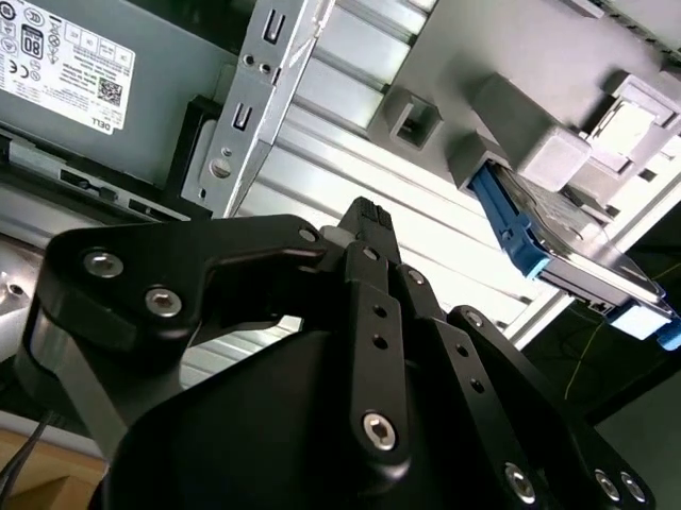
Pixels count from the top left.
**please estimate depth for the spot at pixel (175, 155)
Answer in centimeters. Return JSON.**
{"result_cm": 19.1}

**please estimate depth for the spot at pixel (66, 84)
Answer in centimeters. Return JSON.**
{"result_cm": 18.7}

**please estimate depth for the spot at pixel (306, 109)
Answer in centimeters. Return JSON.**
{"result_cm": 34.5}

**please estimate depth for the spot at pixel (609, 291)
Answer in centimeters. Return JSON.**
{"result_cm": 23.9}

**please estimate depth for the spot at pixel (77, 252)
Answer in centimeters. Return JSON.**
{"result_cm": 7.3}

